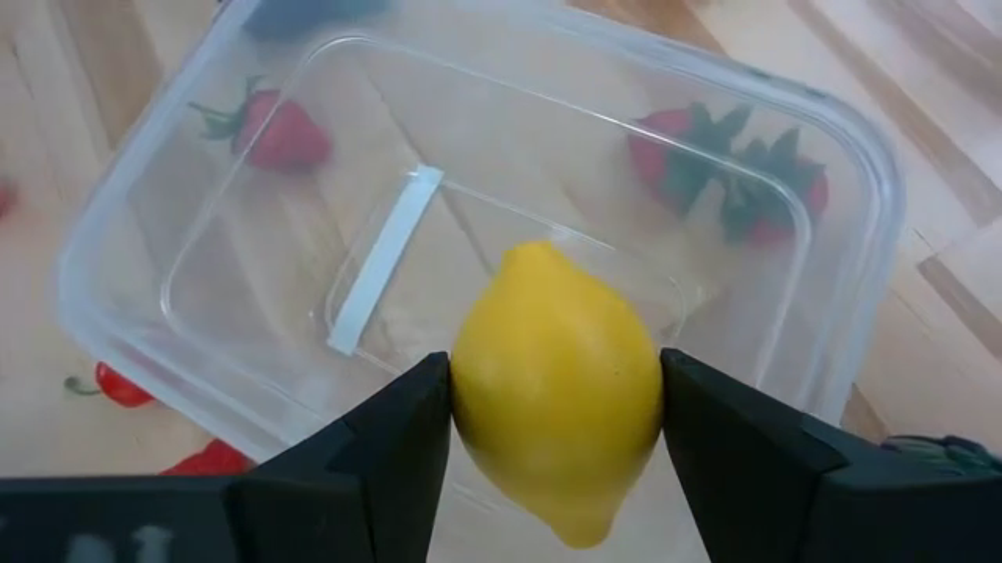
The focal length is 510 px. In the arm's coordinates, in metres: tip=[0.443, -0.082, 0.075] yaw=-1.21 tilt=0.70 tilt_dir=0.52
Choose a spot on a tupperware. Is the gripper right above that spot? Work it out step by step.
Tupperware: pixel (468, 219)
Spot straight below the gripper: (552, 375)
Offset right in the image ≈ -0.035 m
Offset up in the image ≈ 0.076 m
Image right, in the arm's axes = (cos(yaw), sin(yaw)) = (cos(-1.21), sin(-1.21)) = (0.353, -0.936)
Image up, in the arm's axes = (-sin(yaw), cos(yaw)) = (0.936, 0.353)
Move = offset right * image right + offset up * image up = -0.035 * (0.353, -0.936) + 0.076 * (0.936, 0.353) = (0.059, 0.060) m
Goal = tip + move = (0.443, -0.082) + (0.059, 0.060) = (0.502, -0.022) m
Length of the move = sqrt(0.059^2 + 0.060^2) = 0.084 m
Lined up (within 0.02 m)? 0.084 >= 0.02, so no
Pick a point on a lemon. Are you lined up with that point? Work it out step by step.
Lemon: pixel (558, 390)
Spot straight below the gripper: (552, 375)
Offset right in the image ≈ 0.002 m
Offset up in the image ≈ -0.006 m
Image right, in the arm's axes = (cos(yaw), sin(yaw)) = (cos(-1.21), sin(-1.21)) = (0.353, -0.936)
Image up, in the arm's axes = (-sin(yaw), cos(yaw)) = (0.936, 0.353)
Move = offset right * image right + offset up * image up = 0.002 * (0.353, -0.936) + (-0.006) * (0.936, 0.353) = (-0.005, -0.004) m
Goal = tip + move = (0.443, -0.082) + (-0.005, -0.004) = (0.438, -0.086) m
Length of the move = sqrt((-0.005)^2 + (-0.004)^2) = 0.006 m
Lined up (within 0.02 m)? 0.006 < 0.02, so yes
